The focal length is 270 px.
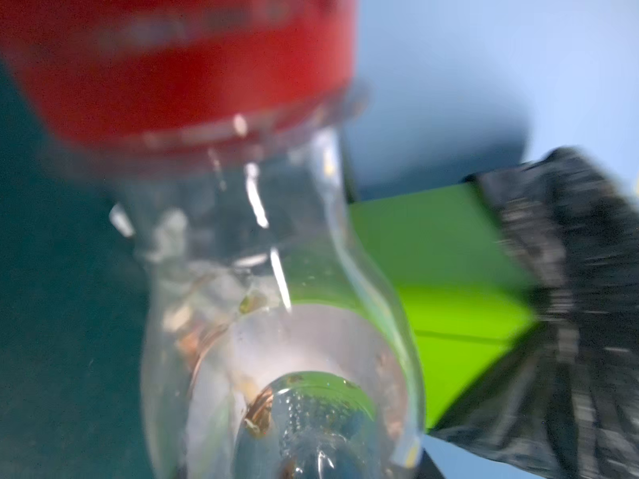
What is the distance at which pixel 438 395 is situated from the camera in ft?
0.971

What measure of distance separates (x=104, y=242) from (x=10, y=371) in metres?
0.097

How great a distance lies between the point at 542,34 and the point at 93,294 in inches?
20.45

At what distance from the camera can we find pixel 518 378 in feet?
0.767

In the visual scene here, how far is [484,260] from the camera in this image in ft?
0.822

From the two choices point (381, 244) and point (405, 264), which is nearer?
point (405, 264)

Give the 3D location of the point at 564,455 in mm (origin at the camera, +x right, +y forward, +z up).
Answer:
(206, 231, -170)

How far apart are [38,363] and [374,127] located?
1.572 feet

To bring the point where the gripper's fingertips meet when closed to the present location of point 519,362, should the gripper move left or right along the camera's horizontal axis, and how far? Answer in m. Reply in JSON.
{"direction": "right", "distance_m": 0.172}

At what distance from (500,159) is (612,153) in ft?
0.392

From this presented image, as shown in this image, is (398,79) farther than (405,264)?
Yes

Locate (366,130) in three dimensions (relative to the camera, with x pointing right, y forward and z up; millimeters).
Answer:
(76, 467, 167)

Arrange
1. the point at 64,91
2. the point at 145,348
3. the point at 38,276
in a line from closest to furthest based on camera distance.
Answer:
the point at 38,276
the point at 64,91
the point at 145,348

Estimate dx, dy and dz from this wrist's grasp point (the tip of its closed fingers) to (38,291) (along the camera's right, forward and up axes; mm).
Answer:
(-187, 79, 24)

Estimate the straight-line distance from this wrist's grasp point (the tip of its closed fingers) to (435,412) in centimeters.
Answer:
29.3

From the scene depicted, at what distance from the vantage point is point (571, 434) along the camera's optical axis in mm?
223

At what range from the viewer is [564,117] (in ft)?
1.269

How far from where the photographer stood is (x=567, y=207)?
24.5 centimetres

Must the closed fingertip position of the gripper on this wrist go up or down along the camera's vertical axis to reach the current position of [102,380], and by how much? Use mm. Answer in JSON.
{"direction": "down", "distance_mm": 51}

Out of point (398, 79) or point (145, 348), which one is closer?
point (145, 348)

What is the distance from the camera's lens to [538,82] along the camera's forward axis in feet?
1.211

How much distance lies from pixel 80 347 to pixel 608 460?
0.414 meters

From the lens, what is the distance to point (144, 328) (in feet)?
0.757

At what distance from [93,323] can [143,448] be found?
12.4 centimetres

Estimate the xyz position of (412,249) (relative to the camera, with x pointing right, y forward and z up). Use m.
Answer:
(0.099, 0.297, -0.012)

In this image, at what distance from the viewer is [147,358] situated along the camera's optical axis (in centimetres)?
22.7

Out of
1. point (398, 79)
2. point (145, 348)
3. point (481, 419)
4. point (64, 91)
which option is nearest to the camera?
point (64, 91)
